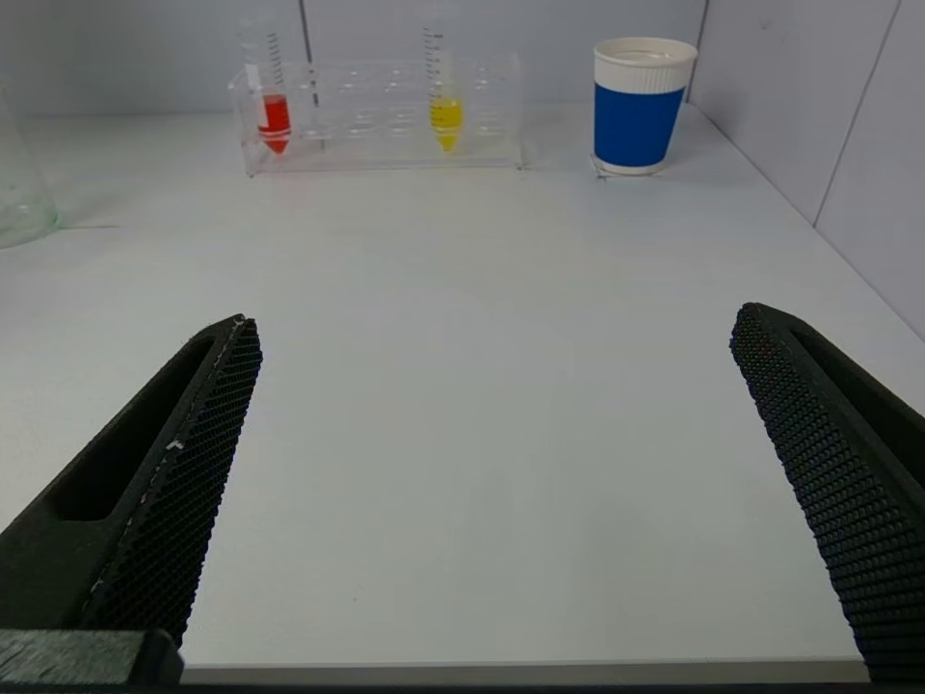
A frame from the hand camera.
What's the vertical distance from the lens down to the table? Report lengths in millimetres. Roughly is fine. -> The camera is 210 mm above the table.
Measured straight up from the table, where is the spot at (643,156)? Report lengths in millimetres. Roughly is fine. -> Measured up from the table, the spot at (643,156) is at 20 mm.
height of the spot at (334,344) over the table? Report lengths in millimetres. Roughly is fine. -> Measured up from the table, the spot at (334,344) is at 0 mm.
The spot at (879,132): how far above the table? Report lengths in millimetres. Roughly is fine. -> Relative to the table, the height of the spot at (879,132) is 76 mm.
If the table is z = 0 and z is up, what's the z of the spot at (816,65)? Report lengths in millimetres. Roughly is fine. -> Relative to the table, the height of the spot at (816,65) is 91 mm.
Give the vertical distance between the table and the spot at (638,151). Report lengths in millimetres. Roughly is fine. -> The spot at (638,151) is 24 mm above the table.
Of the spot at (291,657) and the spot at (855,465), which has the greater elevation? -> Of the spot at (291,657) and the spot at (855,465), the spot at (855,465) is higher.
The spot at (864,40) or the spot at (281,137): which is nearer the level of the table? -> The one that's lower is the spot at (281,137).
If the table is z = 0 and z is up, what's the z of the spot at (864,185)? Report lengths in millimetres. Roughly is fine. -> Relative to the table, the height of the spot at (864,185) is 46 mm.
